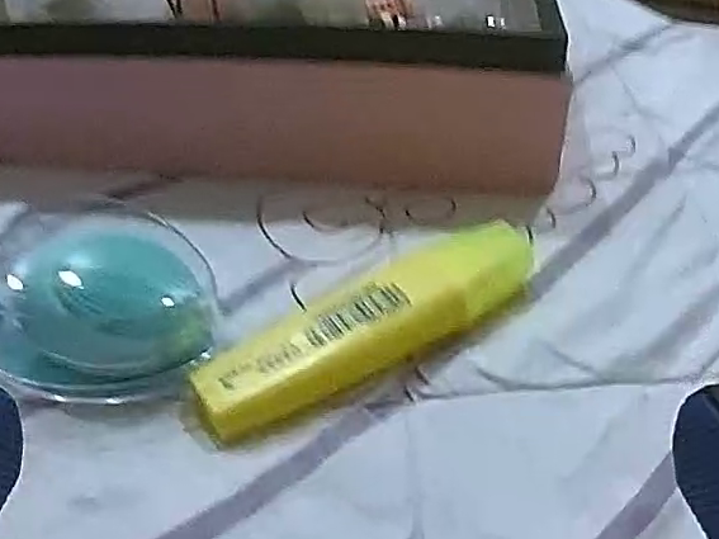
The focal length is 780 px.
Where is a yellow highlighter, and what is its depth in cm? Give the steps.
Location: (389, 316)
Opposite edges: (344, 285), (385, 368)
Size in pixels = √((385 − 344)² + (368 − 285)²) = 93 px
True size ≈ 2.5 cm
Distance from the camera = focal length × true size / size in pixels = 780 × 2.5 / 93 = 21.0 cm
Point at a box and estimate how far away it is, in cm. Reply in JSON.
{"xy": [467, 104], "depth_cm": 25.2}
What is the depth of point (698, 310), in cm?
21.4
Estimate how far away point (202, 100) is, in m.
0.262
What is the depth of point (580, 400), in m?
0.190
